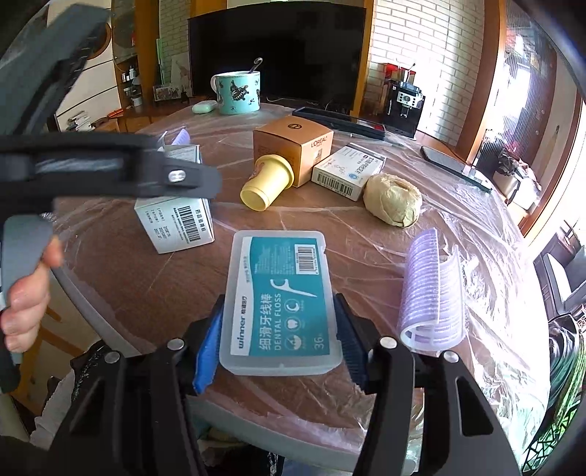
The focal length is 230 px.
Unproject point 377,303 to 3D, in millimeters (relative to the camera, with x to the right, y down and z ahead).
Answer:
(59, 35, 130)

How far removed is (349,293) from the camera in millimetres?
134

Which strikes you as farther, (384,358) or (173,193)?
(173,193)

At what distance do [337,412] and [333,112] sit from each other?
16.20 inches

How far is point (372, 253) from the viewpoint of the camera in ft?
0.513

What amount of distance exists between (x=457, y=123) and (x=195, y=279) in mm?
1916

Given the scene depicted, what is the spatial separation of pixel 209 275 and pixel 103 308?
0.083 meters

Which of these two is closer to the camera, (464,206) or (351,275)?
(351,275)

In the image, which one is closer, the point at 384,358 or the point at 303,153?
the point at 384,358

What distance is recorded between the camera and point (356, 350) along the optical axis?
0.248ft

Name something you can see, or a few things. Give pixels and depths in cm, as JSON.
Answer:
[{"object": "crumpled paper ball", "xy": [392, 200], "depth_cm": 16.4}, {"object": "tan carton", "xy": [293, 147], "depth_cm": 17.6}, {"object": "purple hair roller", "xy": [432, 293], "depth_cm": 9.5}, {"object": "teal mug", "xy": [238, 92], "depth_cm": 32.1}, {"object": "yellow cup", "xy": [267, 183], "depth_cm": 16.7}, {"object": "teal dental floss box", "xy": [282, 293], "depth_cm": 10.5}]

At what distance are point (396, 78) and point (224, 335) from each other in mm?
1658

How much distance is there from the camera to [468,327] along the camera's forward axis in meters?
0.114

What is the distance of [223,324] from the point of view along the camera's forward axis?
0.095 meters

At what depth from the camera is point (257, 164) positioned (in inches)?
7.20

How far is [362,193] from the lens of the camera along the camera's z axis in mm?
198

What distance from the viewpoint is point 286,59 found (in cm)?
105.0

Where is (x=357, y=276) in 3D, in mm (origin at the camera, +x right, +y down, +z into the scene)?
(50, 19, 143)
